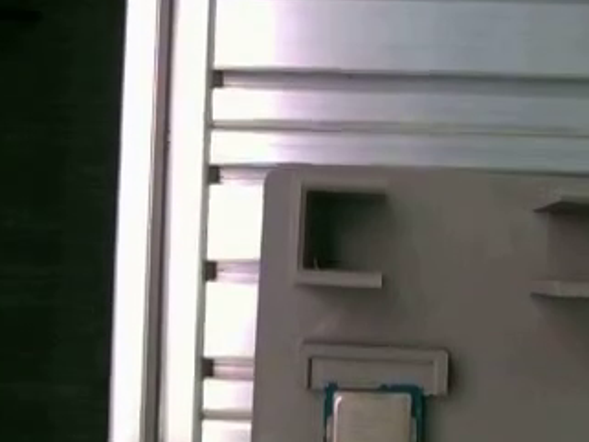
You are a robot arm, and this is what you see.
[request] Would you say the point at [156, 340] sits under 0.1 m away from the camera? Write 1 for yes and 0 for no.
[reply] 0
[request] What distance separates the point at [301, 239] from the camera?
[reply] 0.254 m
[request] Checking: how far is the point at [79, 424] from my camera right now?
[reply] 1.157 m
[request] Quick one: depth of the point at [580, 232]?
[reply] 0.282 m
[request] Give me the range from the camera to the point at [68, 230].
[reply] 1.180 m
